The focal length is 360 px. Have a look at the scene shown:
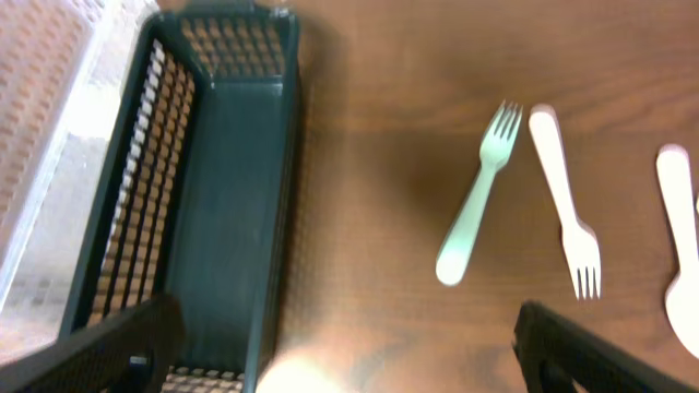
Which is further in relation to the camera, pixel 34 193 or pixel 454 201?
pixel 34 193

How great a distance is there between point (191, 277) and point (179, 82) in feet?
0.577

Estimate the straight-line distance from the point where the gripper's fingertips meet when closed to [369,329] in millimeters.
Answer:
203

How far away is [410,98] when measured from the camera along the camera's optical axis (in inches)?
13.24

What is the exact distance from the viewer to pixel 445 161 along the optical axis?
0.316 metres

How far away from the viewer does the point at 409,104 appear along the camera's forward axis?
335mm

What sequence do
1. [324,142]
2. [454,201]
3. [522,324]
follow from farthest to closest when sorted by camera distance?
[324,142] > [454,201] > [522,324]

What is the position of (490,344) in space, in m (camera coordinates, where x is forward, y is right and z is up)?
(0.272, 0.112, -0.115)

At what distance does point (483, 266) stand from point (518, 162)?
98 millimetres

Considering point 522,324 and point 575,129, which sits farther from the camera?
point 575,129

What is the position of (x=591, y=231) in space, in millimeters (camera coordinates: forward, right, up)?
(287, 200, -30)

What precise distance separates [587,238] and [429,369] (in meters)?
0.164

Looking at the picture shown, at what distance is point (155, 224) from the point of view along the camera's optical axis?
296mm

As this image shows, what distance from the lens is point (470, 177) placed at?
1.015 ft

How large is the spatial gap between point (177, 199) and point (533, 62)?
35.8cm

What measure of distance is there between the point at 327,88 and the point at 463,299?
22.8 cm

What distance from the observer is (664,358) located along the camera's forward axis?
10.16 inches

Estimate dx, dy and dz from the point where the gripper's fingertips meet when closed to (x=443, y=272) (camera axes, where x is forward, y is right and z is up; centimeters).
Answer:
(19.0, 7.9, -2.7)

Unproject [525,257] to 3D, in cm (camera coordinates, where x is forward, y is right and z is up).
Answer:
(28.7, 14.6, -5.0)

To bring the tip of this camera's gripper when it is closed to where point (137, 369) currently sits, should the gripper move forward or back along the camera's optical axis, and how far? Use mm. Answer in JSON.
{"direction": "back", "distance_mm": 17}

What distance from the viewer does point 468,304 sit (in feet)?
0.922

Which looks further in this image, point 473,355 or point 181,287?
point 181,287

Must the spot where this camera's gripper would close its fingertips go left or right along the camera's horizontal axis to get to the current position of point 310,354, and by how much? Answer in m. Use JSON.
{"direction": "left", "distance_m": 0.028}

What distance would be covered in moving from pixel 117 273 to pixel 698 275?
438 mm

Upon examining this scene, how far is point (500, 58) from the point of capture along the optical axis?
340 millimetres

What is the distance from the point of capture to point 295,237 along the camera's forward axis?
0.309m

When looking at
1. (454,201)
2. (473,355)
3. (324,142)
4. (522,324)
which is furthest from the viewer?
(324,142)
